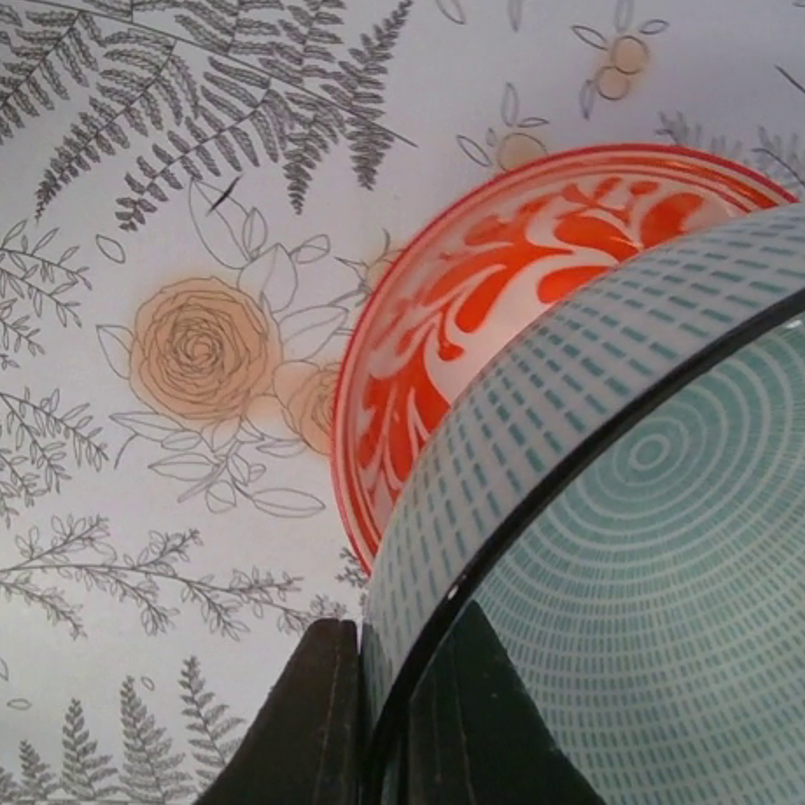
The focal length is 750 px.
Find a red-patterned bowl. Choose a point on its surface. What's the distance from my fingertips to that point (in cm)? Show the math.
Where the fingertips would meet: at (373, 659), depth ≈ 9.5 cm
Red-patterned bowl: at (599, 202), depth ≈ 16.0 cm
Ahead = object depth - fingertip depth = 16.0 - 9.5 = 6.5 cm
Right of the fingertips ≈ 4.9 cm
Down from the fingertips ≈ -7.4 cm
Straight-line distance = √(ahead² + right² + down²) = √(6.5² + 4.9² + (-7.4)²) = 11.0 cm
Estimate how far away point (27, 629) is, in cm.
21.8
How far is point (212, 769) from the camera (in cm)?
23.1
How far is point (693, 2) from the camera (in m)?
0.191
